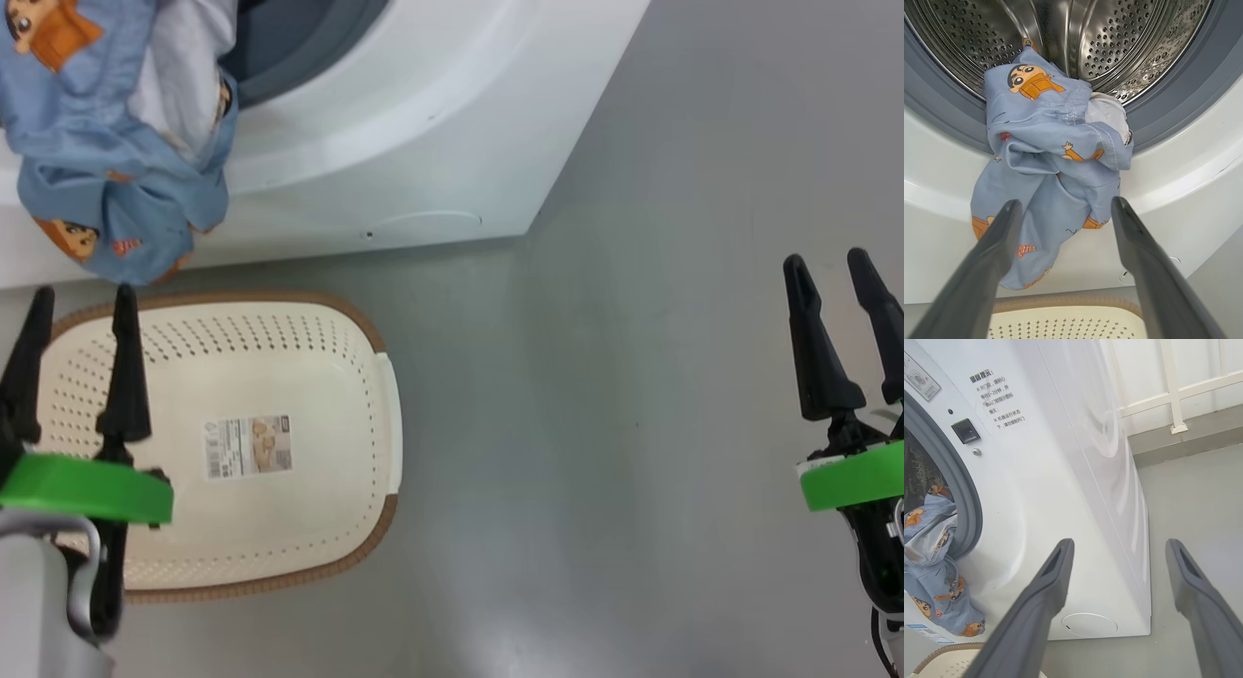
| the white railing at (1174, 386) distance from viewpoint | 853 mm. |
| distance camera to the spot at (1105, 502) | 327 mm. |
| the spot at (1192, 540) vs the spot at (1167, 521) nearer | The spot at (1192, 540). |
